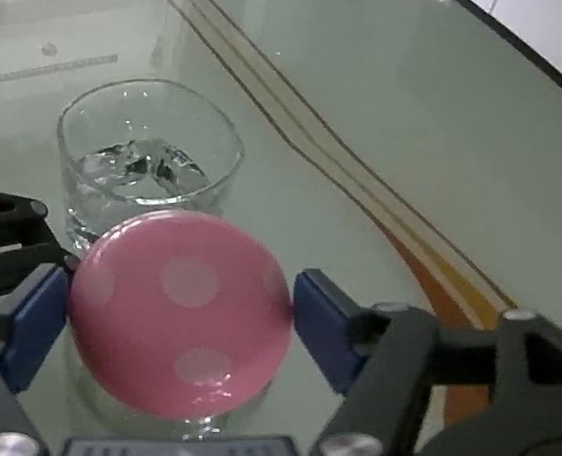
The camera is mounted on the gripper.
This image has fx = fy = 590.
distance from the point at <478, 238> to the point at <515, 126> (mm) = 174
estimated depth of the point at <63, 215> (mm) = 322
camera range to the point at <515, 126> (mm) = 521
